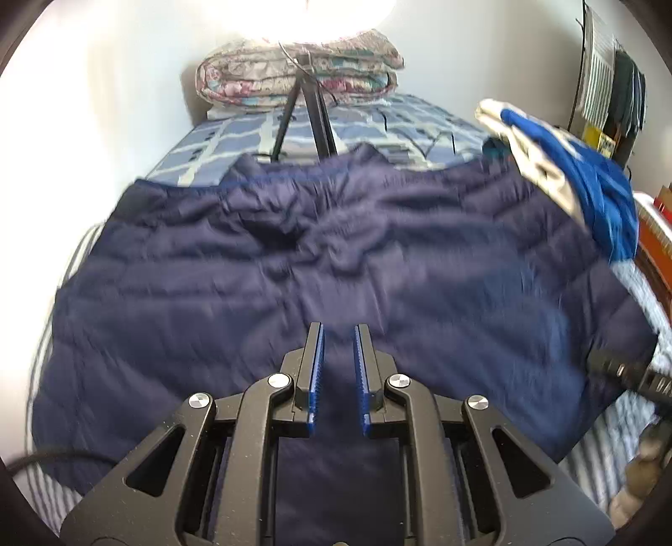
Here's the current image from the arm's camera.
The picture puts the spot at (235, 364) at a depth of 6.1 inches.
From the viewpoint of this photo, the spot at (429, 106) is 37.1 inches away.
The actual distance between the spot at (207, 71) and the spot at (512, 261) is close to 38.6 inches.
Taking the spot at (131, 353) as the reference, the spot at (512, 261) is farther away by 2.0 inches.
